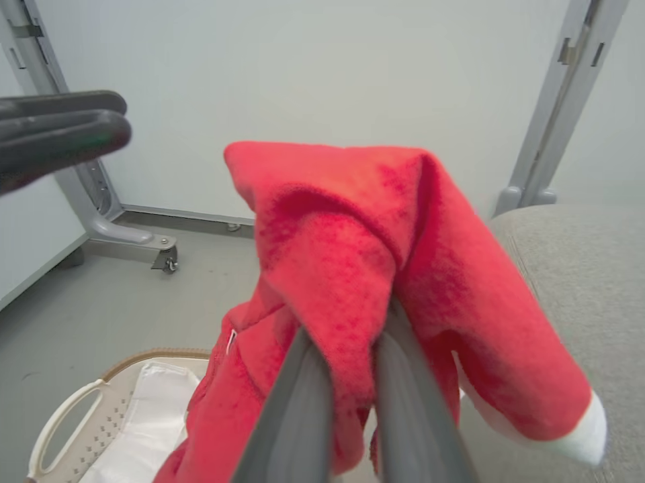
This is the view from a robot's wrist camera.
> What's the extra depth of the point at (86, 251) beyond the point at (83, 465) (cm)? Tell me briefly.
47.1cm, approximately.
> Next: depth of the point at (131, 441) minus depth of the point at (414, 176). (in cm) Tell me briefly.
By about 36.7cm.
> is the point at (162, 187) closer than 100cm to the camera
yes
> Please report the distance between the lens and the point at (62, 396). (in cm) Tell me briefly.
57.0cm.
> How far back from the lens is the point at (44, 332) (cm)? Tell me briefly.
Close to 67.9cm.
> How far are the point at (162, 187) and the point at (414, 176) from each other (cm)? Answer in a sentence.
They're about 87.6cm apart.
